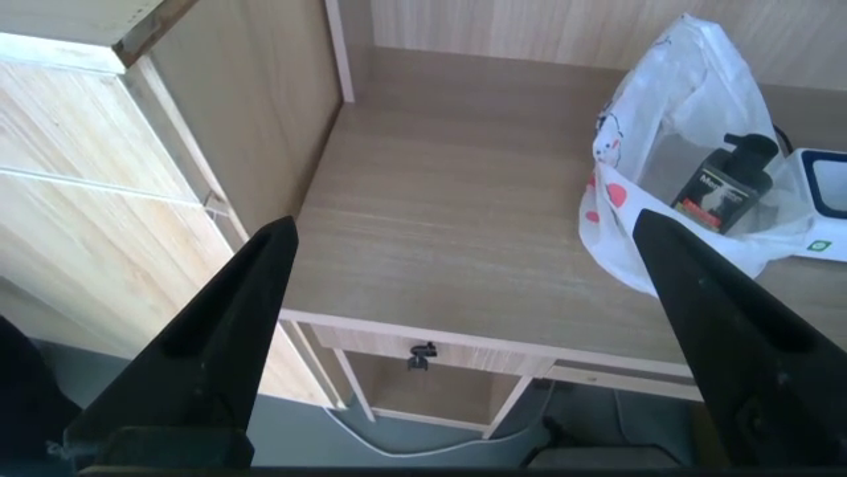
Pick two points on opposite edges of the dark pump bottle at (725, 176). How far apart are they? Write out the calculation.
Actual span ~ 6.2 cm
Edge pixels: (705, 158), (755, 202)
Span in pixels = sqrt((755 - 705)**2 + (202 - 158)**2) = 67 px
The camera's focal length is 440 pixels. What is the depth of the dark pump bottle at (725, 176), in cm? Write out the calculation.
Distance = focal length * actual span / span in pixels = 440 * 6.2 / 67 = 40.7 cm
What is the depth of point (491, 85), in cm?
66.0
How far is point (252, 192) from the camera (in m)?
0.447
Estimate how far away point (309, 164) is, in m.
0.567
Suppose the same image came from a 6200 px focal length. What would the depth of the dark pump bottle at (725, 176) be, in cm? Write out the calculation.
Distance = focal length * actual span / span in pixels = 6200 * 6.2 / 67 = 573.7 cm
